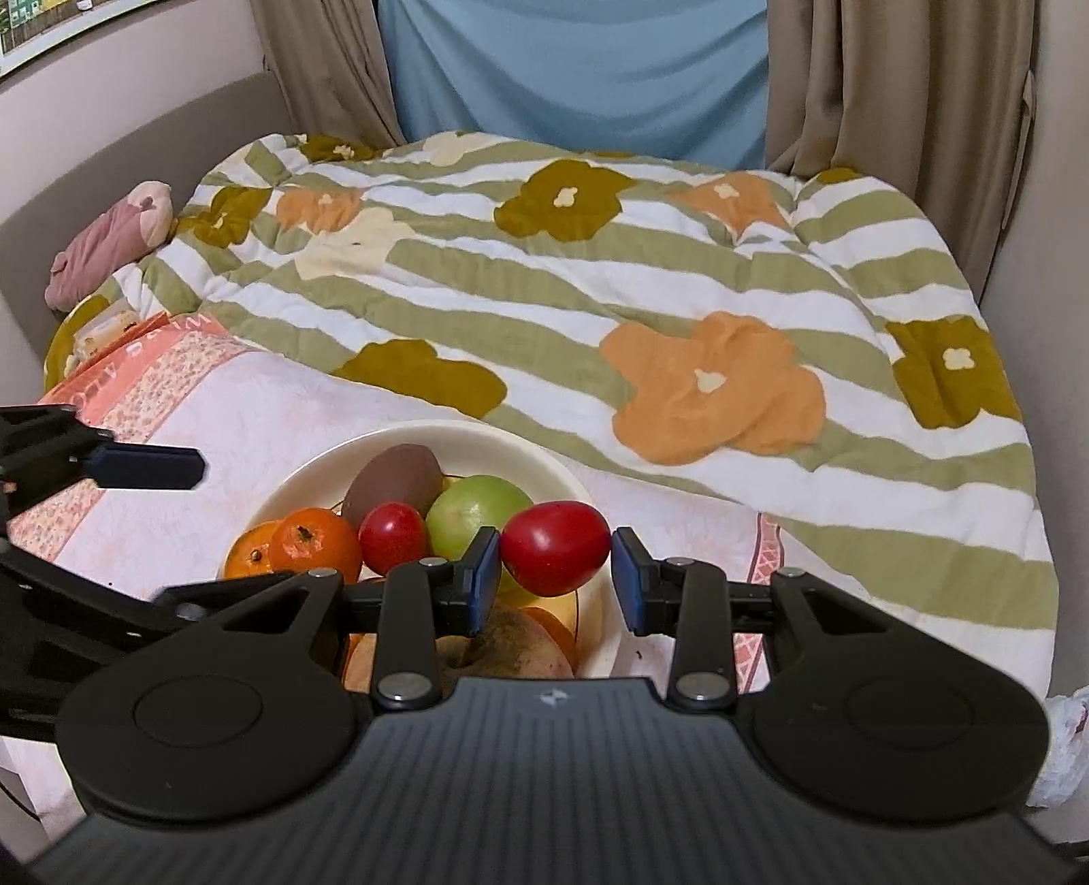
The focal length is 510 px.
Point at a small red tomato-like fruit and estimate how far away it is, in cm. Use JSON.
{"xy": [553, 545], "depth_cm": 13.4}
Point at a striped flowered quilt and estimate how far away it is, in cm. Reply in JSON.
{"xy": [781, 345], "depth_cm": 57.2}
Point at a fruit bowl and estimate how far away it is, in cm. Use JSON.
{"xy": [467, 450], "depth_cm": 26.3}
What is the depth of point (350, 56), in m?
1.126
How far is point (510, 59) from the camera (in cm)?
116.7
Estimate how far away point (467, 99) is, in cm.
130.5
